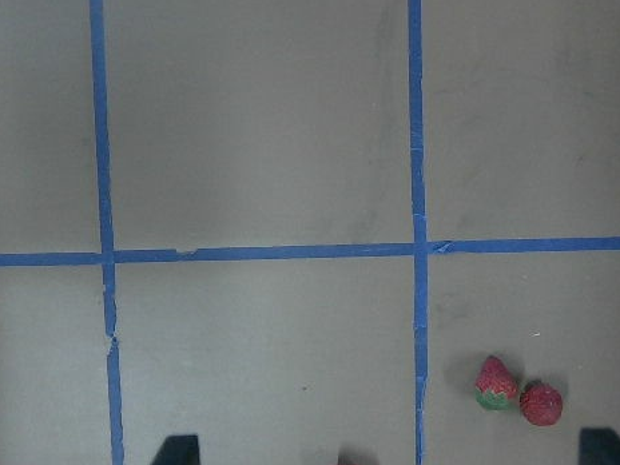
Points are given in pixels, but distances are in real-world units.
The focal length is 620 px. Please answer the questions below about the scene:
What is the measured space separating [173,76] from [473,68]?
0.23 meters

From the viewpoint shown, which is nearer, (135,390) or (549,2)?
(549,2)

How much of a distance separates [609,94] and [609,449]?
39.3cm

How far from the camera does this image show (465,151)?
467mm

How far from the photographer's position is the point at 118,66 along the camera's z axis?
0.48 meters

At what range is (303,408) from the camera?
49.2 cm

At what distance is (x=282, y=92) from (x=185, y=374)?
0.765 ft

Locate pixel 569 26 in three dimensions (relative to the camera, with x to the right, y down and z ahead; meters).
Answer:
(0.195, -0.155, 0.454)

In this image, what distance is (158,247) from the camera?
490mm

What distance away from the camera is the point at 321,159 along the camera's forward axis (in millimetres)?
476

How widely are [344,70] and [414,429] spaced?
285 mm

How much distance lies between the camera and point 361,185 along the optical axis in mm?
475

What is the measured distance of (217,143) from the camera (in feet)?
1.58

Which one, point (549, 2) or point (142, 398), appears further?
point (142, 398)

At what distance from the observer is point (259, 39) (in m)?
0.47

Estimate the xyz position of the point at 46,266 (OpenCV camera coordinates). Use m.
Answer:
(-0.207, 0.027, 0.498)

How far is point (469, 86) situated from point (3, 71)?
35.9cm

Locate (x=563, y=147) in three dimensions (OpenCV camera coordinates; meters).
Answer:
(0.192, -0.064, 0.461)

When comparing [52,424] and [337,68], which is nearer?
[337,68]

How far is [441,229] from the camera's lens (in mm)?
473

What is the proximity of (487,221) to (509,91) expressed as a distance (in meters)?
0.10
